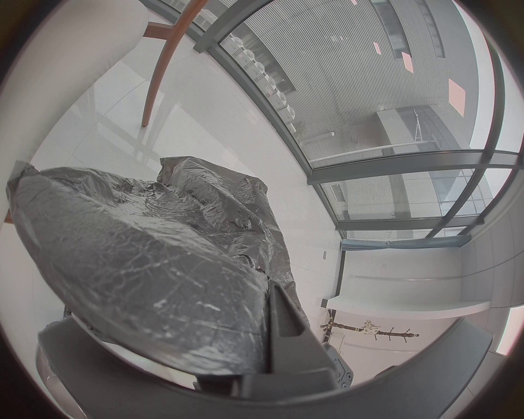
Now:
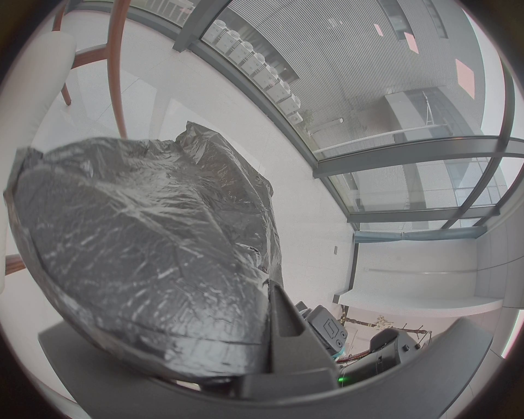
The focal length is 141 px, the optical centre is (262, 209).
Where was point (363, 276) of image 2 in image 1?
[349, 282]
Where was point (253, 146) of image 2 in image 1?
[256, 151]
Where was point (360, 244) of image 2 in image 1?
[347, 251]
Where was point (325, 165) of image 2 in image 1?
[318, 173]
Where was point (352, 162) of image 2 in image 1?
[343, 172]
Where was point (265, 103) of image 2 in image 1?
[268, 112]
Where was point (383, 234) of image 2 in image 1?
[369, 242]
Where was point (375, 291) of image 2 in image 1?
[362, 297]
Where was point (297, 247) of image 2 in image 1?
[291, 250]
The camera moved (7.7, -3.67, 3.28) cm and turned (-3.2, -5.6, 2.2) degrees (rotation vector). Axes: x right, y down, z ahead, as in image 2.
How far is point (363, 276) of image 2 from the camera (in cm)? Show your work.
In image 1: (349, 282)
Lens distortion: too large to triangulate
Depth ≈ 249.9 cm
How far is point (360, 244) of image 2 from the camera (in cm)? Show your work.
In image 1: (347, 251)
Lens distortion: too large to triangulate
Depth ≈ 273.5 cm
